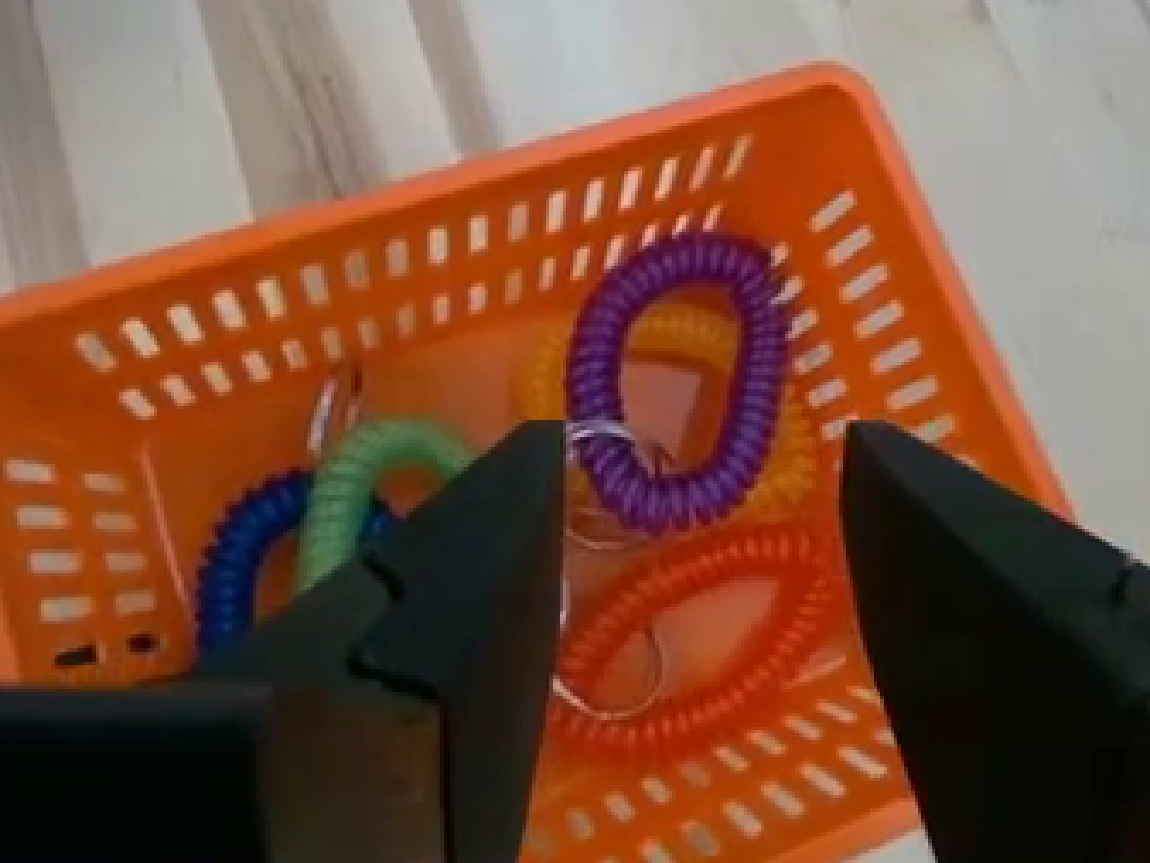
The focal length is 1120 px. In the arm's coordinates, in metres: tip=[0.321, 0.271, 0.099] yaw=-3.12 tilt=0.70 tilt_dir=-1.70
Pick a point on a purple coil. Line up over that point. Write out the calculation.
Purple coil: at (656, 503)
Going straight down, the gripper lands at: (590, 554)
Offset right in the picture ≈ 0.009 m
Offset up in the picture ≈ 0.007 m
Picture right, in the arm's axes = (cos(yaw), sin(yaw)) = (cos(-3.12), sin(-3.12)) = (-1.000, -0.022)
Picture up, in the arm's axes = (-sin(yaw), cos(yaw)) = (0.022, -1.000)
Move = offset right × picture right + offset up × picture up = 0.009 × (-1.000, -0.022) + 0.007 × (0.022, -1.000) = (-0.009, -0.007) m
Goal = tip + move = (0.321, 0.271) + (-0.009, -0.007) = (0.312, 0.264) m
Distance to move = √((-0.009)² + (-0.007)²) = 0.011 m
Already lined up (within 0.02 m)? 0.011 < 0.02, so yes
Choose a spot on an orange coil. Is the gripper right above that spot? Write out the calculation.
Orange coil: at (786, 554)
Going straight down, the gripper lands at: (590, 554)
Offset right in the picture ≈ 0.037 m
Offset up in the picture ≈ -0.001 m
Picture right, in the arm's axes = (cos(yaw), sin(yaw)) = (cos(-3.12), sin(-3.12)) = (-1.000, -0.022)
Picture up, in the arm's axes = (-sin(yaw), cos(yaw)) = (0.022, -1.000)
Move = offset right × picture right + offset up × picture up = 0.037 × (-1.000, -0.022) + (-0.001) × (0.022, -1.000) = (-0.037, 0.000) m
Goal = tip + move = (0.321, 0.271) + (-0.037, 0.000) = (0.284, 0.271) m
Distance to move = √((-0.037)² + 0.000²) = 0.037 m
Lined up (within 0.02 m)? 0.037 ≥ 0.02, so no
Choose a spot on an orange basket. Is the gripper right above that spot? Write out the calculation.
Orange basket: at (117, 387)
Going straight down, the gripper lands at: (590, 554)
Offset right in the picture ≈ -0.082 m
Offset up in the picture ≈ 0.024 m
Picture right, in the arm's axes = (cos(yaw), sin(yaw)) = (cos(-3.12), sin(-3.12)) = (-1.000, -0.022)
Picture up, in the arm's axes = (-sin(yaw), cos(yaw)) = (0.022, -1.000)
Move = offset right × picture right + offset up × picture up = -0.082 × (-1.000, -0.022) + 0.024 × (0.022, -1.000) = (0.083, -0.022) m
Goal = tip + move = (0.321, 0.271) + (0.083, -0.022) = (0.404, 0.249) m
Distance to move = √(0.083² + (-0.022)²) = 0.086 m
Lined up (within 0.02 m)? 0.086 ≥ 0.02, so no
